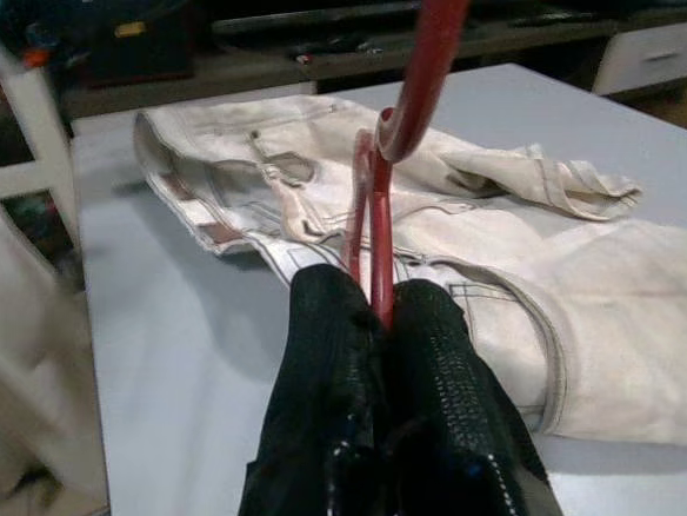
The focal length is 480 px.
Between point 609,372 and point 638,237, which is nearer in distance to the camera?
point 609,372

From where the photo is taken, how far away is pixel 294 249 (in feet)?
0.994

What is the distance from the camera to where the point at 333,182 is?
441 mm

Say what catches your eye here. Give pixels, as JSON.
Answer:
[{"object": "red wire", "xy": [382, 256]}]

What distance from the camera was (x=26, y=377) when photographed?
66.5 cm

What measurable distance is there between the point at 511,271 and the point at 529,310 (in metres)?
0.078

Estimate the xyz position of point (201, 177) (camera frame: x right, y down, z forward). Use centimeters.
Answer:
(-13.6, -7.7, 45.2)

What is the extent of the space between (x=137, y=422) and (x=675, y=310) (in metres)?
0.346

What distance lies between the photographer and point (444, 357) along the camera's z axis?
68 mm

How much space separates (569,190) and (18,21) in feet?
1.399

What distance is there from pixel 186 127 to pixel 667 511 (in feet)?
1.544

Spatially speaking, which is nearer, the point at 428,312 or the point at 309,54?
the point at 428,312

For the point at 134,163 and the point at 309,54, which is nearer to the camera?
the point at 134,163

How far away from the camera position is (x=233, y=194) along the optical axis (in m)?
0.444

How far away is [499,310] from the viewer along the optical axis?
266mm

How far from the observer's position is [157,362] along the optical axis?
307 millimetres

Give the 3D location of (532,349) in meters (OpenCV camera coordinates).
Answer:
(0.102, 0.049, 0.258)

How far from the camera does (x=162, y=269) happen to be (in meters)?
0.380
